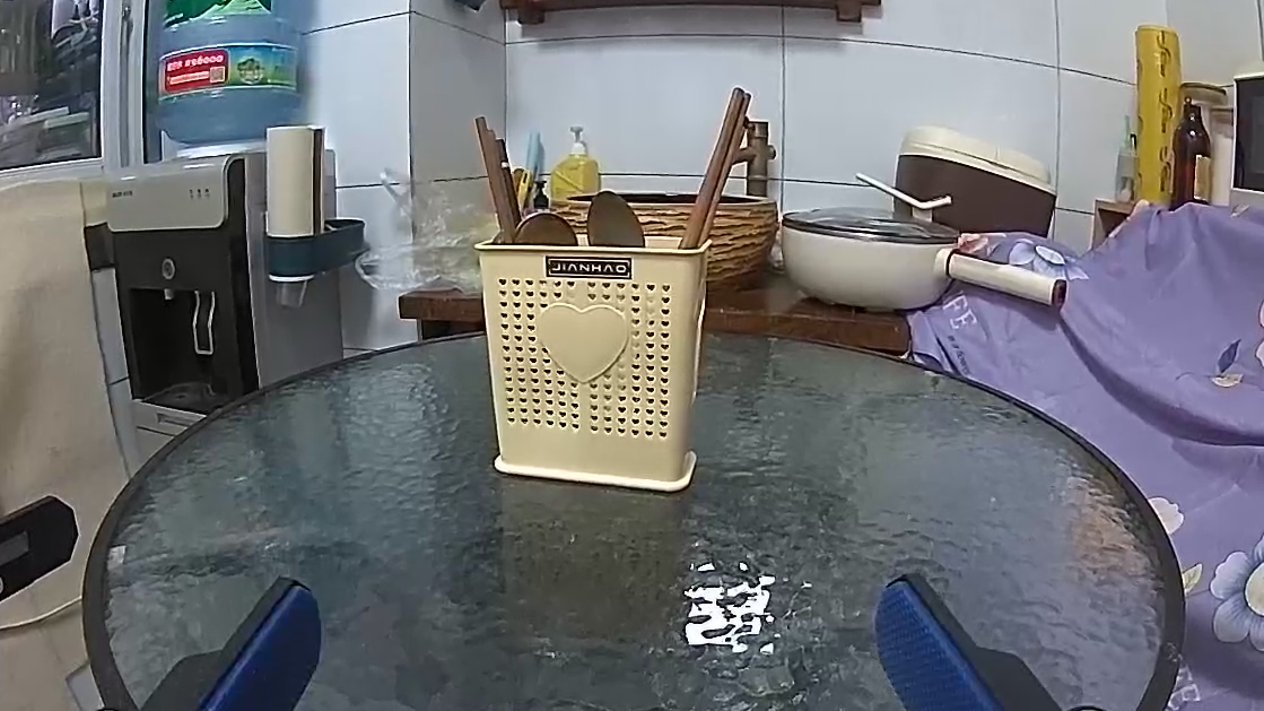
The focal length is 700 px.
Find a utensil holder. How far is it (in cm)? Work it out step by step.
Pixel: (594, 365)
Edge pixels: (592, 248), (592, 483)
Apparent size = 483 - 248 = 235 px
Actual size ~ 15.7 cm
Distance = focal length * actual size / apparent size = 700 * 15.7 / 235 = 46.8 cm
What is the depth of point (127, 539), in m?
0.37
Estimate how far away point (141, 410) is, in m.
1.07
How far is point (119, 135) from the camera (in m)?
1.01
